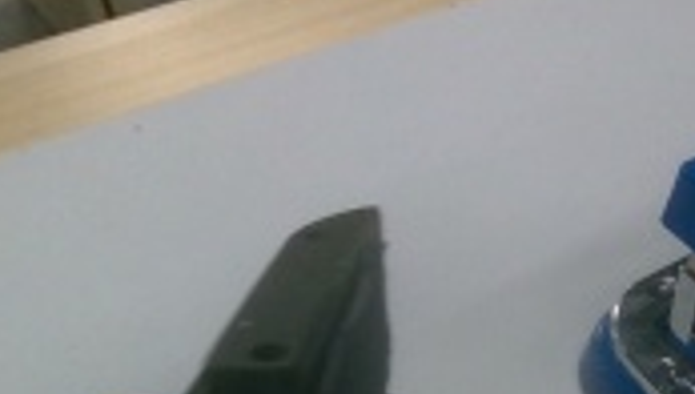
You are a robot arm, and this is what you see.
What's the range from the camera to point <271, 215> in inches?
About 8.8 inches.
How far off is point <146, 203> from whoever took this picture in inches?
About 9.2 inches.
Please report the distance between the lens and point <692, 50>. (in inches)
About 10.3 inches.
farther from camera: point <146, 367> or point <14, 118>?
Point <14, 118>.
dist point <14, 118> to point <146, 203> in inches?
About 4.0 inches.
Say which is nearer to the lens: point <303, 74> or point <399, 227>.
Point <399, 227>.
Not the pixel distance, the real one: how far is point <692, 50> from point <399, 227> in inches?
About 4.7 inches.
